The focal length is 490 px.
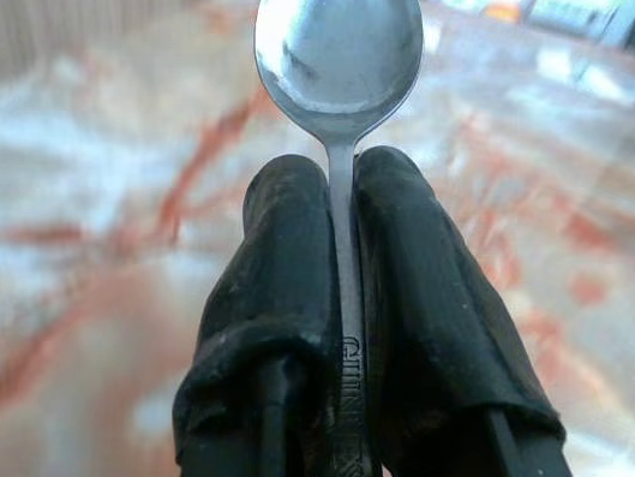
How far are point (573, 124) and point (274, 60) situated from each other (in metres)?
0.409

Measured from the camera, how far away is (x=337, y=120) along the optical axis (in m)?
0.112

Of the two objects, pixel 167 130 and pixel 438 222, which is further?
pixel 167 130

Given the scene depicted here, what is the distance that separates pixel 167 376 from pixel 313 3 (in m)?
0.123

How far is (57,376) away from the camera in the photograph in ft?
0.508

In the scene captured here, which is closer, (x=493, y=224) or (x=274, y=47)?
(x=274, y=47)

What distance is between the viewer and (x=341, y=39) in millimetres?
113

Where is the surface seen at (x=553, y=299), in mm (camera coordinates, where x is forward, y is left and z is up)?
(230, -114, -30)

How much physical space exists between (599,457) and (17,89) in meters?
0.359

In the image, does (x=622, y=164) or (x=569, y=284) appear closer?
(x=569, y=284)

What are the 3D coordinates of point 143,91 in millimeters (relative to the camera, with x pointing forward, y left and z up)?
(329, 119, 100)

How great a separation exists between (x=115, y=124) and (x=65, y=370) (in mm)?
176

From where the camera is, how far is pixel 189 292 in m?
0.193

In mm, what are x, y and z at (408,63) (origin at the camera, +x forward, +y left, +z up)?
(113, -21, 41)

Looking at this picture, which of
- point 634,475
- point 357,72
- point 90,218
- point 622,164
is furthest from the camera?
point 622,164

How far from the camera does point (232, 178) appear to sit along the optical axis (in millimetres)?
264

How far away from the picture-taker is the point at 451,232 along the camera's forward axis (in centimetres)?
7.3

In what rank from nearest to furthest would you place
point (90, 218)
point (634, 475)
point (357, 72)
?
point (357, 72) → point (634, 475) → point (90, 218)

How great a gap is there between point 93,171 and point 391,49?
0.189 m

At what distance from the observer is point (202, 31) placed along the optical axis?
453 mm

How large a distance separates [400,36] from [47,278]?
6.17 inches

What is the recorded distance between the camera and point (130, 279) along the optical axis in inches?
7.61

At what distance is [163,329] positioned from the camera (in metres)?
0.177
